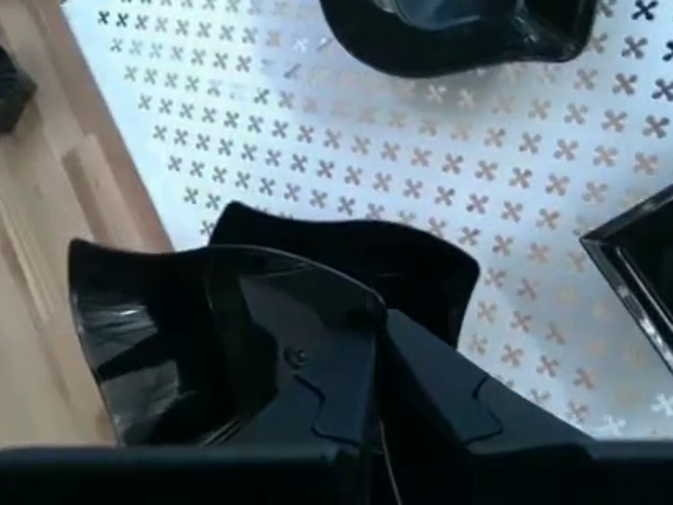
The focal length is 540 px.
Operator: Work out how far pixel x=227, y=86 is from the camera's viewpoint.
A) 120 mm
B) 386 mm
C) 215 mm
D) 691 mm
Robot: C
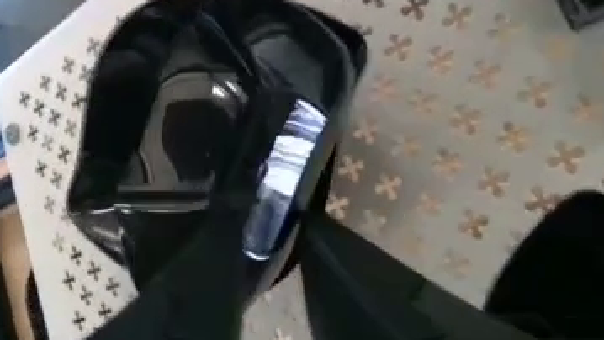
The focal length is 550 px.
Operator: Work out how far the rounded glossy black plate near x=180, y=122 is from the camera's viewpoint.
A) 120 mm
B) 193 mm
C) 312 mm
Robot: A
